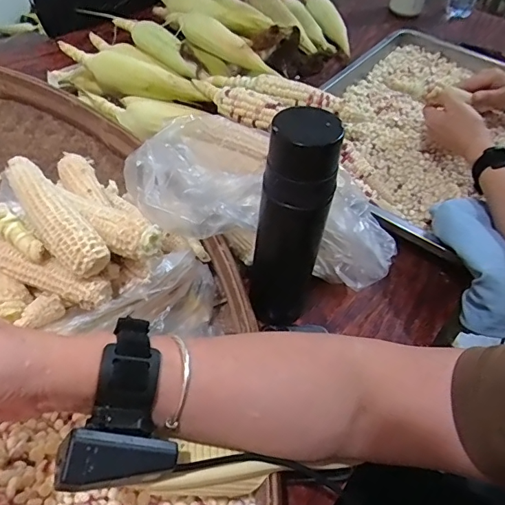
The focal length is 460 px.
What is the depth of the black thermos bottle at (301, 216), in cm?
45.3
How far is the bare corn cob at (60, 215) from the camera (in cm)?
40.1
